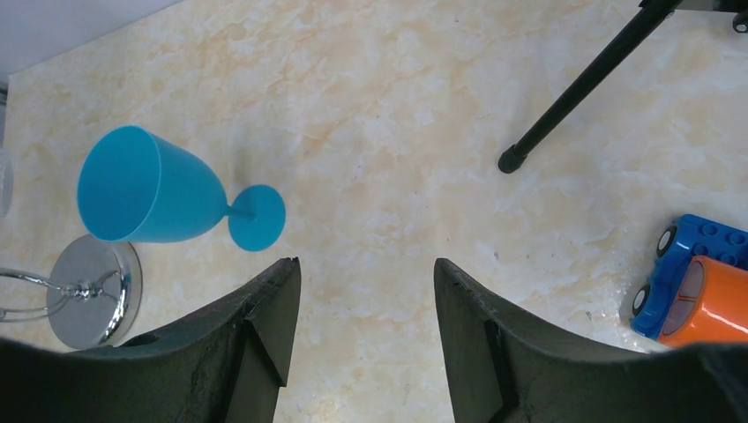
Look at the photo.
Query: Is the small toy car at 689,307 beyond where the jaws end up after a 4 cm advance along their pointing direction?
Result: nope
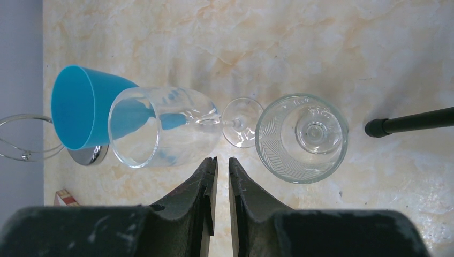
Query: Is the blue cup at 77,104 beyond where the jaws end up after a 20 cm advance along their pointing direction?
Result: nope
